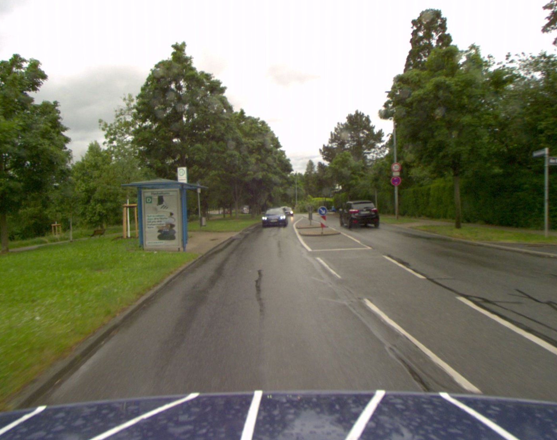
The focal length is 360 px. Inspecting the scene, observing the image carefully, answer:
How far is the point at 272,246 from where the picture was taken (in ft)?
48.1

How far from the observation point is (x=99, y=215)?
38.2 metres

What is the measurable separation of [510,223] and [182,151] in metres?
17.8

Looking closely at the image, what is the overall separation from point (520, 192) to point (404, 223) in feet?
25.3

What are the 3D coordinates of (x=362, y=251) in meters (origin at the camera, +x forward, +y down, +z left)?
(12.02, 1.01, -2.68)

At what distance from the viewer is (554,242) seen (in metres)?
11.9

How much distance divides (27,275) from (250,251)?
6926mm

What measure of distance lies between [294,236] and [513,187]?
9.98 m

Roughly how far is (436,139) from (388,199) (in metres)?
19.6

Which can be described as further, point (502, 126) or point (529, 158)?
point (529, 158)

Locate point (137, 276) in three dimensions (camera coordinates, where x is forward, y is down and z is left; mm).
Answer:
(8036, 1275, 3216)

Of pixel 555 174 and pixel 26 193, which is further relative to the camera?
pixel 26 193

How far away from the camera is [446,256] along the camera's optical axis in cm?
1057

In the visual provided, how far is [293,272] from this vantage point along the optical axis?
8.83 metres

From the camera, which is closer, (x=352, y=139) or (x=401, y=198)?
(x=401, y=198)

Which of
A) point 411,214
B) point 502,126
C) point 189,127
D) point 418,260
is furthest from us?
point 411,214

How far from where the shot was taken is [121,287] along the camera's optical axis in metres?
6.99

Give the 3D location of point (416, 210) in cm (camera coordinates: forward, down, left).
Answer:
(2748, -74, -1015)

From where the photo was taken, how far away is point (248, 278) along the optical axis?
27.4ft

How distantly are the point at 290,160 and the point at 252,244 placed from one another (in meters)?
31.9

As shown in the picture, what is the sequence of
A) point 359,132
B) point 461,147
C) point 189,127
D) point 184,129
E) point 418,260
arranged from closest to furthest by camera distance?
point 418,260 < point 461,147 < point 189,127 < point 184,129 < point 359,132

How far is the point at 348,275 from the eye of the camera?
8298mm

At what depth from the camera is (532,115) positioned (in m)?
17.2
